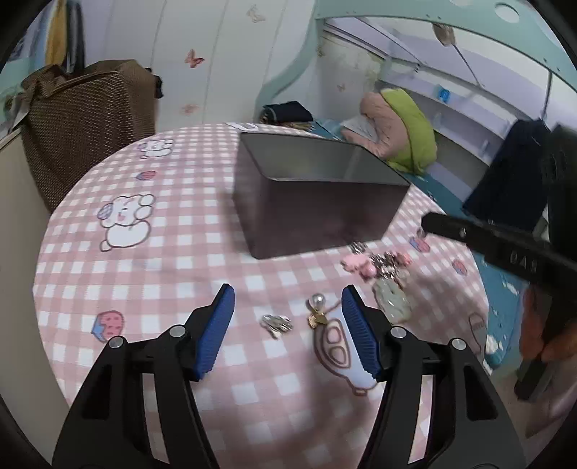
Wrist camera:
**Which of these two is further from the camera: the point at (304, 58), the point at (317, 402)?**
the point at (304, 58)

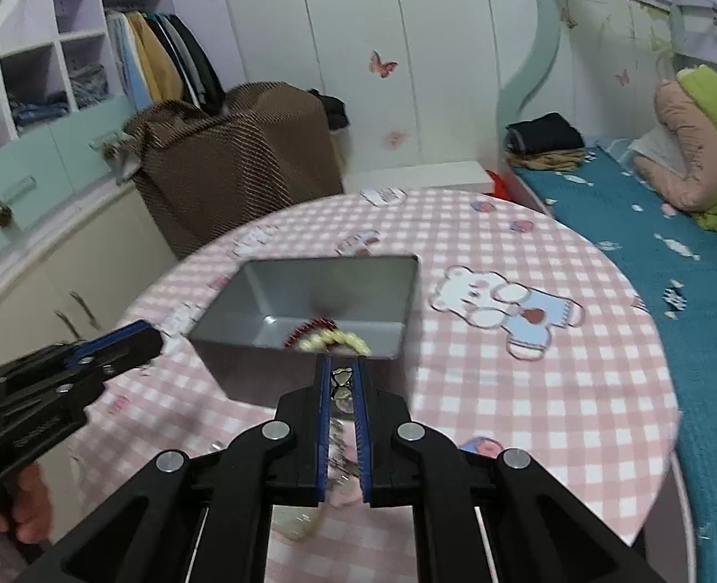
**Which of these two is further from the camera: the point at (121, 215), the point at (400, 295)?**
the point at (121, 215)

